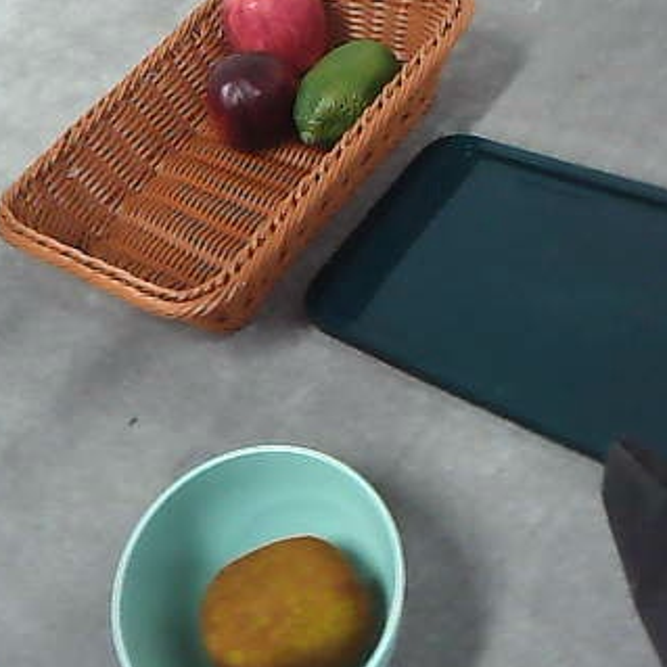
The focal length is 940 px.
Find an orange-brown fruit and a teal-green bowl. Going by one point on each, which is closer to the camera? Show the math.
Orange-brown fruit: at (289, 617), depth ≈ 37.6 cm
Teal-green bowl: at (199, 534), depth ≈ 42.3 cm
Comparison: 37.6 < 42.3
Closer: orange-brown fruit
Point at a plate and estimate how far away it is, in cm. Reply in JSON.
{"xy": [617, 302], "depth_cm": 47.6}
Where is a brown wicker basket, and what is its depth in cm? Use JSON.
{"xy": [178, 197], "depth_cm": 61.8}
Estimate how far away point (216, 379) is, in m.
0.52
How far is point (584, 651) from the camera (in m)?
0.38
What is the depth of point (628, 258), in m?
0.49
